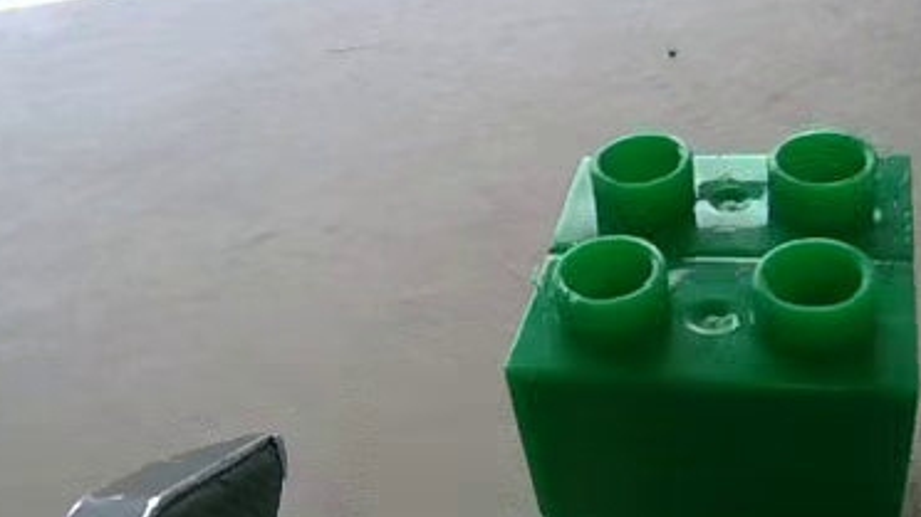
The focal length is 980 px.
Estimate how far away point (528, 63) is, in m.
0.19
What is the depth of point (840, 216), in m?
0.08
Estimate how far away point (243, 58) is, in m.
0.21
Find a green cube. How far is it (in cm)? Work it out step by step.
Pixel: (716, 399)
Edges: (509, 357), (918, 402)
Size in pixels = √((918 - 509)² + (402 - 357)²) = 411 px
Actual size ≈ 3.1 cm
Distance = focal length · actual size / size in pixels = 980 · 3.1 / 411 = 7.4 cm
